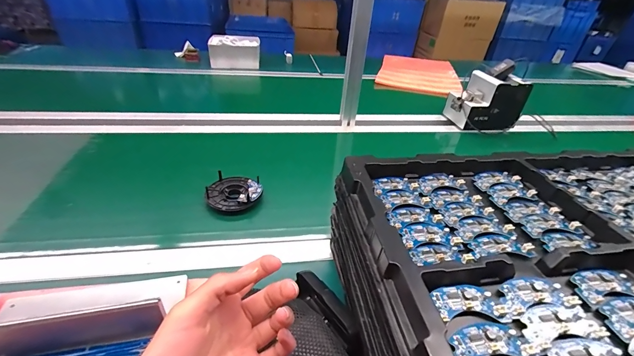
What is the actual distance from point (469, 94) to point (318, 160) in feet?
1.590

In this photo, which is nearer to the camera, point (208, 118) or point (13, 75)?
point (208, 118)

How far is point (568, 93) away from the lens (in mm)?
1399

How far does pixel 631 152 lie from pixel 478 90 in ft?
1.548

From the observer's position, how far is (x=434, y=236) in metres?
0.307

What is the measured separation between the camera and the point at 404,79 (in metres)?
1.229

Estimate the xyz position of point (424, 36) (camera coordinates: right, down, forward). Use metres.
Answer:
(0.910, -1.206, 2.541)

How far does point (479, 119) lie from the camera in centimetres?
86.8

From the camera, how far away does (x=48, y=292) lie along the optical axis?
0.369m

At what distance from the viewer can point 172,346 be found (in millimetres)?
170

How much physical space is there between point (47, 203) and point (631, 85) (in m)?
2.331

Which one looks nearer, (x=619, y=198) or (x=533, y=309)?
(x=533, y=309)

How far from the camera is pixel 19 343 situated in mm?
307

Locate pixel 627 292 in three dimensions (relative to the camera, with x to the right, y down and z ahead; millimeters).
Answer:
(273, 101, 263)

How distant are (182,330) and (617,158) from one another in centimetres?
60.8

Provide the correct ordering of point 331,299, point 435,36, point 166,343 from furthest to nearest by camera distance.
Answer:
point 435,36
point 331,299
point 166,343

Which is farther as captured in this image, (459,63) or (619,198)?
(459,63)

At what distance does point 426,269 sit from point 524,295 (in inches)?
3.48

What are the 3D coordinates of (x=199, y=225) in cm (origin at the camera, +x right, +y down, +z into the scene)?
(-20.9, 8.4, 53.2)

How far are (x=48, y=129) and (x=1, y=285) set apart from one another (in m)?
0.515

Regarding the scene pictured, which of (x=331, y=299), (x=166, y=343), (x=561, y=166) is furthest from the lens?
(x=561, y=166)

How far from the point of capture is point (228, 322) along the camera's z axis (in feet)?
0.687

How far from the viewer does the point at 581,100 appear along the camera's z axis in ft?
4.763
